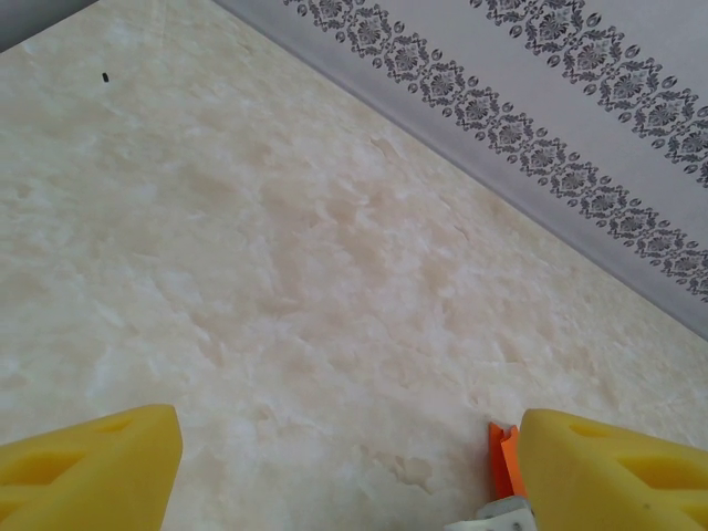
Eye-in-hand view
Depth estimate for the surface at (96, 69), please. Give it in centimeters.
43.7cm
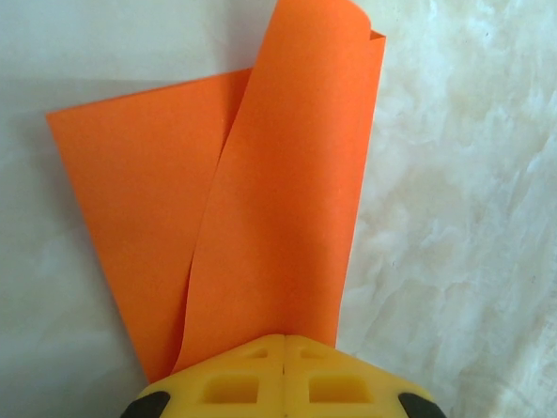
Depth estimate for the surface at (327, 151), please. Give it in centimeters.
7.7cm
